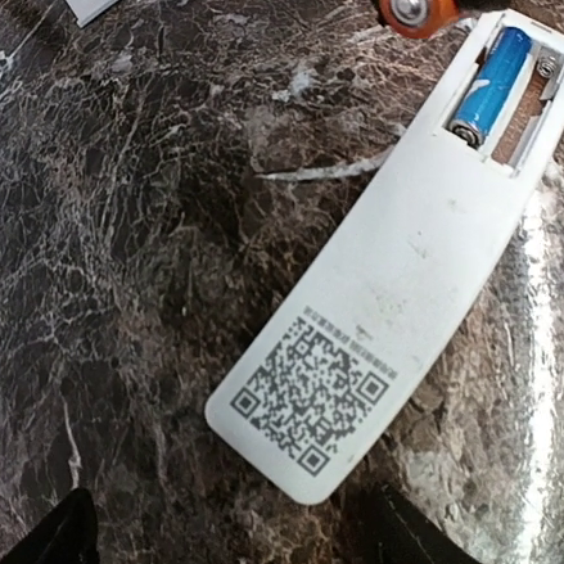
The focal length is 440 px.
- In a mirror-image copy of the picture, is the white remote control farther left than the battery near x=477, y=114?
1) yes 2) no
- 2) no
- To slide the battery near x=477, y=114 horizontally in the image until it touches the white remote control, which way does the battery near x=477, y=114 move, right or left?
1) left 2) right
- 1) left
